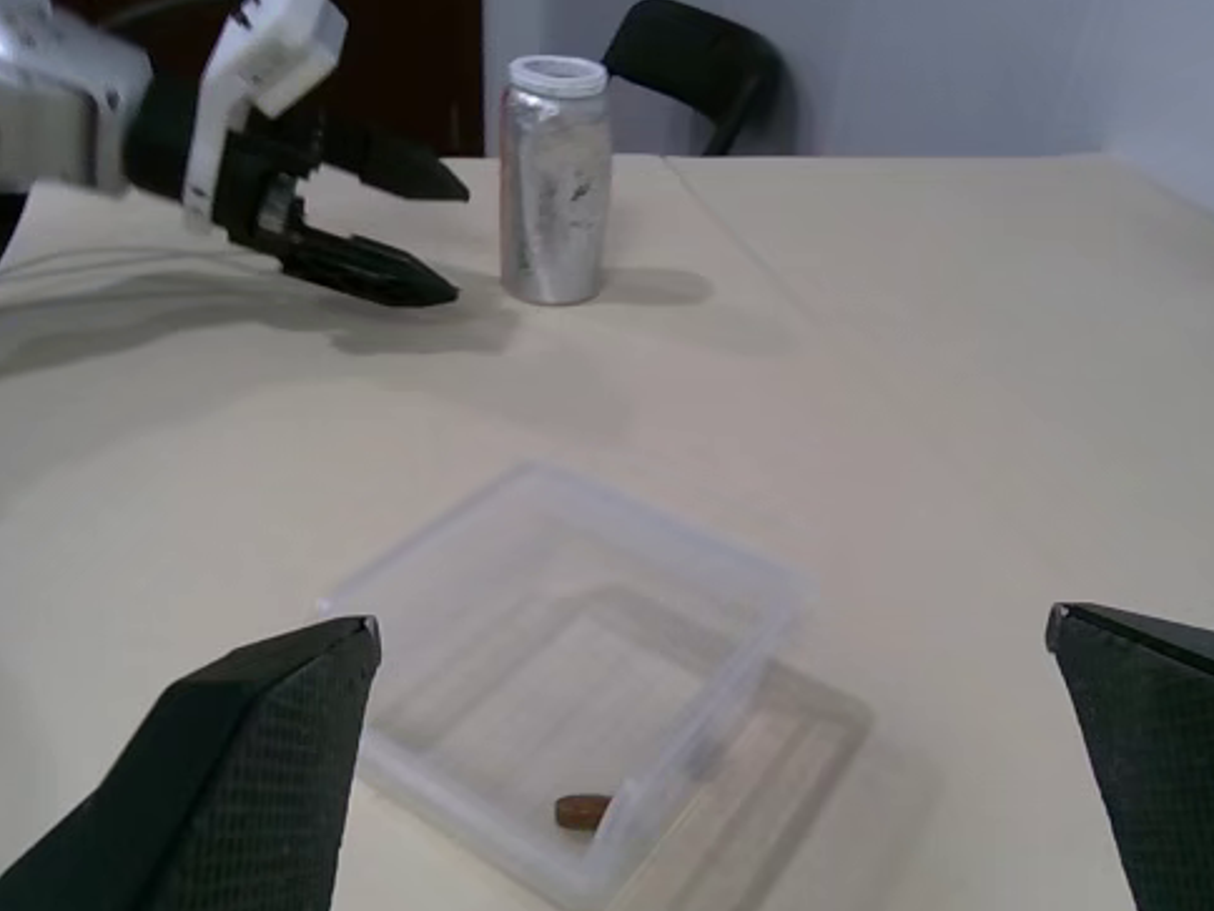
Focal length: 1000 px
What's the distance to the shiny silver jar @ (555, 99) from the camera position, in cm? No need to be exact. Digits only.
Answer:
47
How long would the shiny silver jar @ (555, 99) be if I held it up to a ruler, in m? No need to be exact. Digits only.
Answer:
0.12
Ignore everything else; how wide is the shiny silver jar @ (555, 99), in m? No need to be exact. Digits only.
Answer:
0.05
